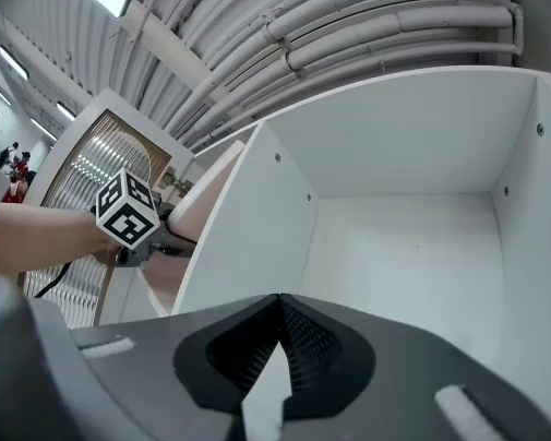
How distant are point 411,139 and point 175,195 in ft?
1.638

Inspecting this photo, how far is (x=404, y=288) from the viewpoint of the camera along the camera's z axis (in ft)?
0.728

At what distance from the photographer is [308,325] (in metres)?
0.076

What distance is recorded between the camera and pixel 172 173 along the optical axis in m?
0.375

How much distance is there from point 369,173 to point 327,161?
79 mm

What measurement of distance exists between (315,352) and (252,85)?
0.995 m

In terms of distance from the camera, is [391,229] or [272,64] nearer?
[391,229]

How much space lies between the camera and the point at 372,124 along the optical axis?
18.2 cm

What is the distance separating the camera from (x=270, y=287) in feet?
0.838

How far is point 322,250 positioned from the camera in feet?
1.118

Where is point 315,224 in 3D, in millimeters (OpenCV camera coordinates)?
(93, 9, 375)

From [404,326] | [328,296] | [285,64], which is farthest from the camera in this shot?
[285,64]

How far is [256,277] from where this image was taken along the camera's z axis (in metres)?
0.233

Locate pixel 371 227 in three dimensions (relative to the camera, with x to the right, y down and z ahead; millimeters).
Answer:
(190, 15, 298)

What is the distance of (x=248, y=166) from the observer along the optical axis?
0.218 meters

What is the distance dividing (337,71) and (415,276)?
80.2 centimetres

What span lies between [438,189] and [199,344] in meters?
0.385

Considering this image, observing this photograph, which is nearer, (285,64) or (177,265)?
(177,265)

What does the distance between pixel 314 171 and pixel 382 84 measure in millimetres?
194

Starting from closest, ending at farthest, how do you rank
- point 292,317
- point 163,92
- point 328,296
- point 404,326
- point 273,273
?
point 404,326 < point 292,317 < point 273,273 < point 328,296 < point 163,92

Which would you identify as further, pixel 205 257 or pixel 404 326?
pixel 205 257

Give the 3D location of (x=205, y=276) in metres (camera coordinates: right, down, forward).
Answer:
(-0.077, 0.062, 0.172)

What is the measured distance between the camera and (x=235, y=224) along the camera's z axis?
8.02 inches
